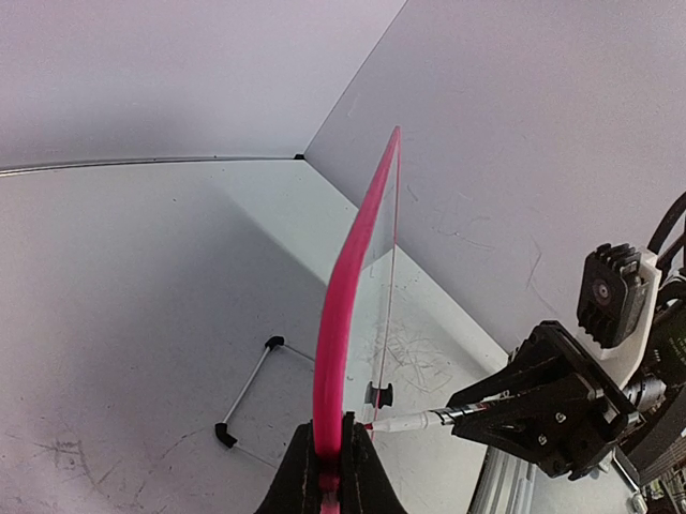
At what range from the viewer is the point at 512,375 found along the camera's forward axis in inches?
7.35

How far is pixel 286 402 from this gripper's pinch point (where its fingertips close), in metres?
0.309

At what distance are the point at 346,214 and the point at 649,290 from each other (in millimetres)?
718

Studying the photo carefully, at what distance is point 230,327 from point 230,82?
44.8 cm

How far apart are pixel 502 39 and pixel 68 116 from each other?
0.850 meters

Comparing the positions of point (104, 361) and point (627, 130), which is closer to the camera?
point (104, 361)

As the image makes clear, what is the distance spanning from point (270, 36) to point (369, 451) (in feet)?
2.237

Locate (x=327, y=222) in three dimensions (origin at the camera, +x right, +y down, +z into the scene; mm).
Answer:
(-13, -58, 753)

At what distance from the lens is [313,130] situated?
3.056ft

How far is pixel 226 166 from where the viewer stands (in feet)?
2.282

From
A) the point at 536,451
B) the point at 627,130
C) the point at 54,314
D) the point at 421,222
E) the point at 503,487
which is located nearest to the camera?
the point at 536,451

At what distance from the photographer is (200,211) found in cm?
54.5

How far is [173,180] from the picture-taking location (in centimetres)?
56.2

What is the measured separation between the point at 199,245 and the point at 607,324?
1.549ft

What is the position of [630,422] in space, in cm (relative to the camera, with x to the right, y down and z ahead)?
(16.5, 9.6, 14.0)

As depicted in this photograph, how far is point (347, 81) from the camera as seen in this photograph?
0.868 metres

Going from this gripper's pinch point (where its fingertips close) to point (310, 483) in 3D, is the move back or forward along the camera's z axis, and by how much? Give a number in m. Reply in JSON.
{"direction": "back", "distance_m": 0.027}

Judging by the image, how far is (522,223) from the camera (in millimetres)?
725

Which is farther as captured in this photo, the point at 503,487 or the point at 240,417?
the point at 503,487

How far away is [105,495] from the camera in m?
0.200

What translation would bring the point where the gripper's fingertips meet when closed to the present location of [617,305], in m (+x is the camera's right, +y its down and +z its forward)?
(0.144, -0.024, 0.052)

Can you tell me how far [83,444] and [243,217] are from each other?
43.7 centimetres

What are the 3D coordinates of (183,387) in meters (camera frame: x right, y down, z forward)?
(-0.146, 0.134, 0.320)

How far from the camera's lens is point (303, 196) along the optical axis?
77.9 cm

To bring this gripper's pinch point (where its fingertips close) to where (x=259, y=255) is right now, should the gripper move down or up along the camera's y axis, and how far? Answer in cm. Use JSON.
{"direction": "up", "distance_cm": 4.4}

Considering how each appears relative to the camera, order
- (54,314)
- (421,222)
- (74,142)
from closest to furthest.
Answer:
(54,314), (74,142), (421,222)

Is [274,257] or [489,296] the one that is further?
[489,296]
